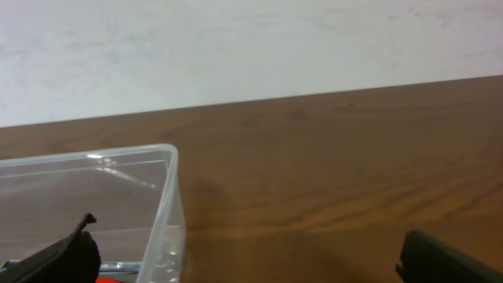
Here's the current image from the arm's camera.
What about the box at (14, 204), within 20 cm of the jaw tips?
(A) Yes (B) No
(B) No
